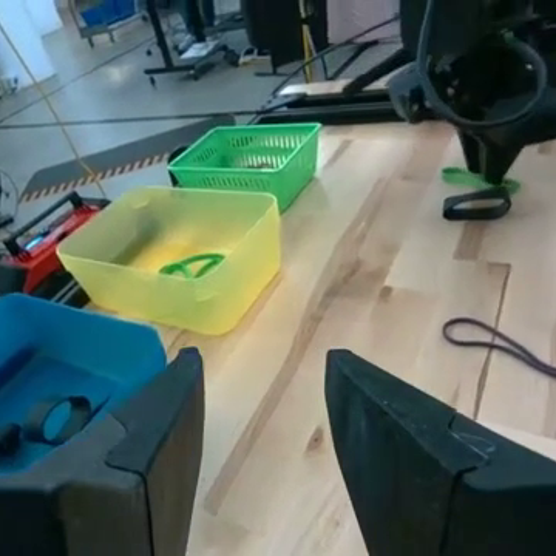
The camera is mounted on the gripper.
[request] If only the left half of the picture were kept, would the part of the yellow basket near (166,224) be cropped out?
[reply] No.
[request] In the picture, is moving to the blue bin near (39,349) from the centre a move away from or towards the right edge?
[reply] Away from.
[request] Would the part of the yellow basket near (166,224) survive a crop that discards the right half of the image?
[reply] Yes.
